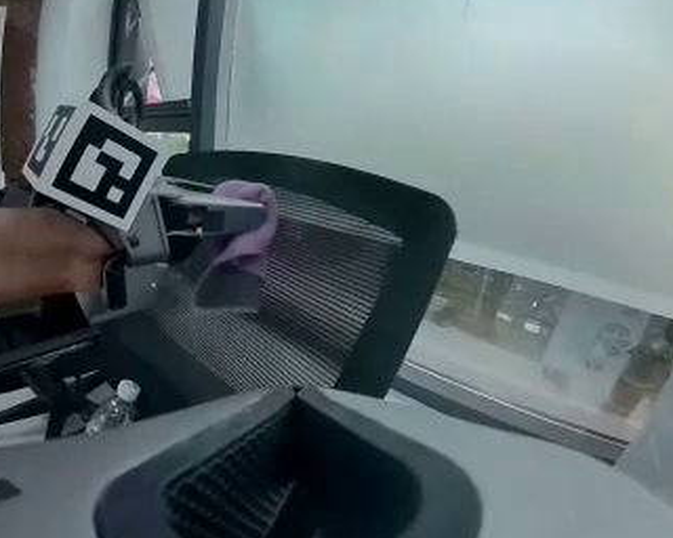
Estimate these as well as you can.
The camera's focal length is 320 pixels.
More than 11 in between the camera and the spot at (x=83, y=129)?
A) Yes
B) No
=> B
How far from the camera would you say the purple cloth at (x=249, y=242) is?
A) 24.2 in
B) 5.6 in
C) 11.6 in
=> C
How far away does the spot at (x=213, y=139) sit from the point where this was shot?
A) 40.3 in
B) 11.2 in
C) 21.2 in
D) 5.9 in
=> A
